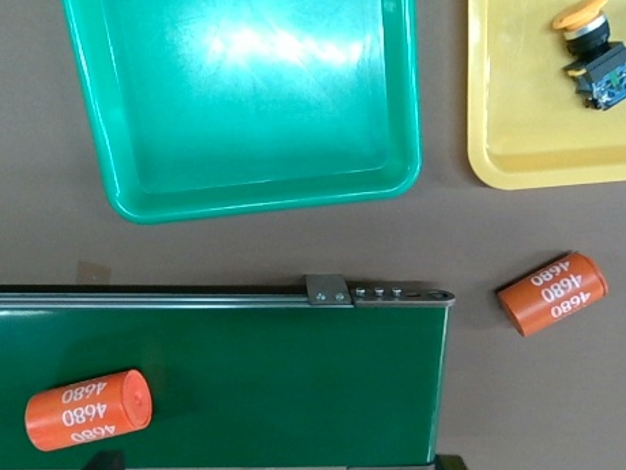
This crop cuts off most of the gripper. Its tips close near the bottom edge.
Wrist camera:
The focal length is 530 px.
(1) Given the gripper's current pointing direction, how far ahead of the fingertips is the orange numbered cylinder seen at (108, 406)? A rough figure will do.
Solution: 23 centimetres forward.
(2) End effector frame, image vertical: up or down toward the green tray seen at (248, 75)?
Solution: Move up in the image.
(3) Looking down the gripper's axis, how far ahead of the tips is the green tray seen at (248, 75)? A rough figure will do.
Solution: Roughly 27 centimetres ahead of the tips.
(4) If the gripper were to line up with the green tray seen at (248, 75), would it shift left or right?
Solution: Left for the green tray seen at (248, 75).
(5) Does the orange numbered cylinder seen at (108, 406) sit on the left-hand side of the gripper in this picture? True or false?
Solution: True
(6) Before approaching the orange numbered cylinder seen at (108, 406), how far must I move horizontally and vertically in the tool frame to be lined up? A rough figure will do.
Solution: It's 15 centimetres left and 6 centimetres down.
